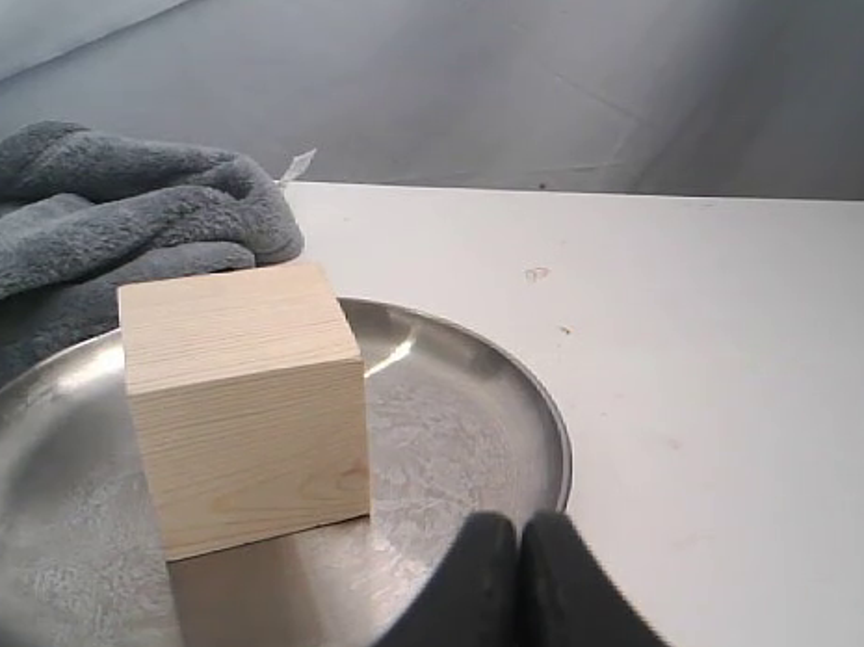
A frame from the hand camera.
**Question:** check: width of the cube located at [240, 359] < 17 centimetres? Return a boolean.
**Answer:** True

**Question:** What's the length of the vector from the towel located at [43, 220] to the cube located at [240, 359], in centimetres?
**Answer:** I'd say 19.7 centimetres.

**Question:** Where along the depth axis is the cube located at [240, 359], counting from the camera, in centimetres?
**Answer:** Close to 33.5 centimetres.

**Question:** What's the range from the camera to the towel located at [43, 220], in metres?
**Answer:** 0.461 metres, roughly.

